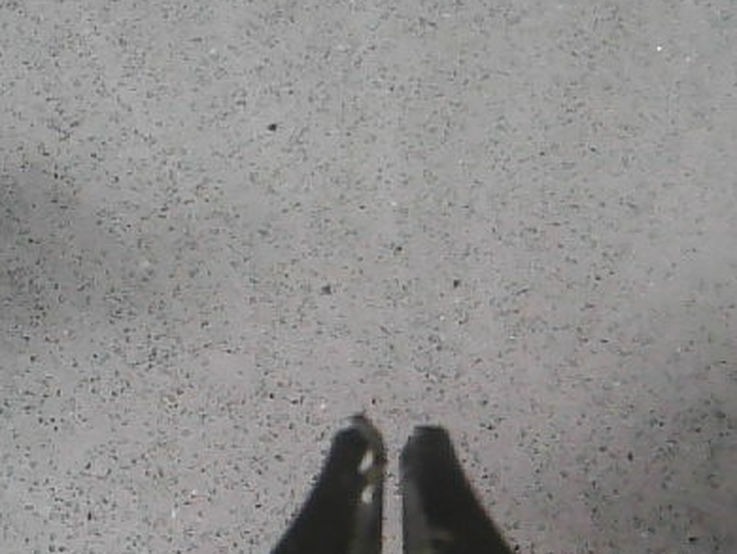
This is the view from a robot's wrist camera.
pixel [603, 398] depth estimate:
40 centimetres
pixel [641, 69] depth (from camera):
46 centimetres
estimated depth of pixel [82, 346]:
43 centimetres
distance pixel [662, 135] to pixel [435, 76]:
12 centimetres
pixel [435, 76] depth (from camera):
47 centimetres
